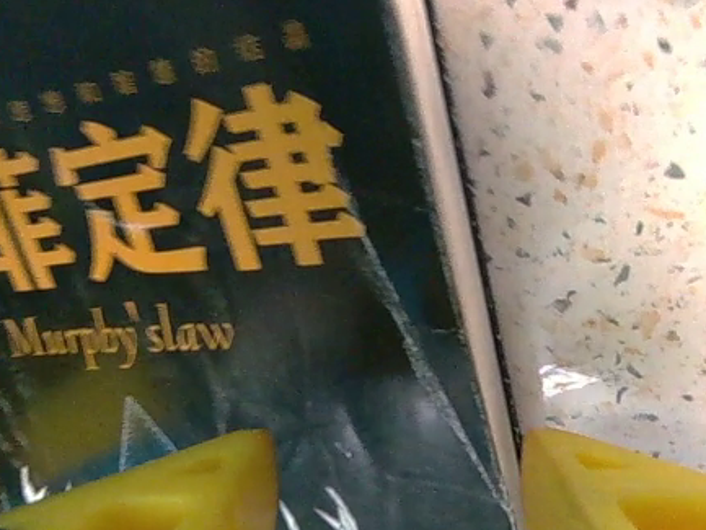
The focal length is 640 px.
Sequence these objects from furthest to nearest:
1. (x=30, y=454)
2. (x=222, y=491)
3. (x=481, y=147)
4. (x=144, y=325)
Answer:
(x=30, y=454), (x=144, y=325), (x=481, y=147), (x=222, y=491)

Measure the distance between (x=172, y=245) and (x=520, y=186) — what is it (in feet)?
0.188

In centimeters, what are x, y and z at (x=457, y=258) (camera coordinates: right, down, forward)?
(1.5, -0.1, 9.3)

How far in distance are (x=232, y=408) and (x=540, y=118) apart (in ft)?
0.239

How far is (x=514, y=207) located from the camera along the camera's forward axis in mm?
98

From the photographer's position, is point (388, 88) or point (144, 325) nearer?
point (388, 88)

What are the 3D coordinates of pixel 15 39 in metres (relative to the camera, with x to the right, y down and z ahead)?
(-0.055, -0.037, 0.104)

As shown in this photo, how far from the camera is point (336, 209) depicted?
9.3 centimetres

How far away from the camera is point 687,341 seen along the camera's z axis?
0.095 m

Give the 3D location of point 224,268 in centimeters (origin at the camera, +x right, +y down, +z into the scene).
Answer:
(-2.1, 0.0, 10.5)

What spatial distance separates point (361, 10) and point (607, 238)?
0.049m

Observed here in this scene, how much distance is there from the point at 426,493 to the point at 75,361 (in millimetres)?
72

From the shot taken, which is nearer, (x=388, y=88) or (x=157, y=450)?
(x=388, y=88)

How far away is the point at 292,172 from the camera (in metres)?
0.093

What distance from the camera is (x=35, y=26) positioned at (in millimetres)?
101

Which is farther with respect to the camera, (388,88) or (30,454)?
(30,454)

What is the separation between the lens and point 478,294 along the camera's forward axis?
10.2cm

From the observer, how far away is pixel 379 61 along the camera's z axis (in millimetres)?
82

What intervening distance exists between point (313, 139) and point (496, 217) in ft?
0.104

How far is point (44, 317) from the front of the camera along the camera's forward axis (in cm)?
12.8

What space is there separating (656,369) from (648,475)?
0.096ft

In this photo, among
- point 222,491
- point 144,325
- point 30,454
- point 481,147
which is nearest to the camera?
point 222,491

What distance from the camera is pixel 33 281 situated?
0.125 metres
